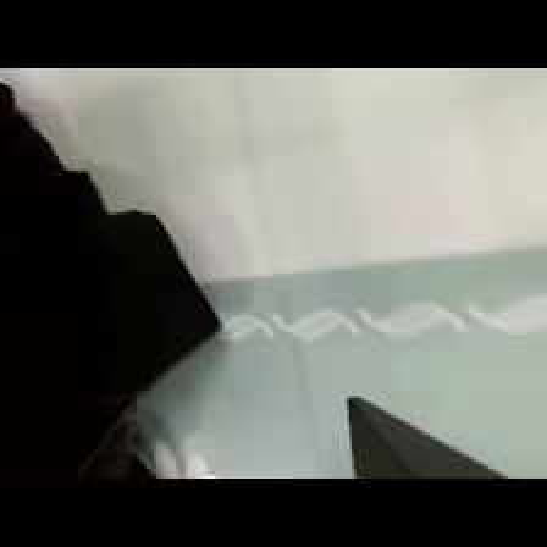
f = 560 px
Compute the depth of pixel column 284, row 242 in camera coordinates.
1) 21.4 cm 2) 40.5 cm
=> 1
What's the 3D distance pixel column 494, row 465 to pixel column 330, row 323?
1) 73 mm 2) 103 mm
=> 1
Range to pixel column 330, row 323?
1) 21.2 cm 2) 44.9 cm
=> 1
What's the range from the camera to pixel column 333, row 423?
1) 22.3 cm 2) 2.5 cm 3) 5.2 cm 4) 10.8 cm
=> 1
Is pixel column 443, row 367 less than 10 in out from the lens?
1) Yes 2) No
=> 1
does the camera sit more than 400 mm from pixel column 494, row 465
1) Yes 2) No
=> 2
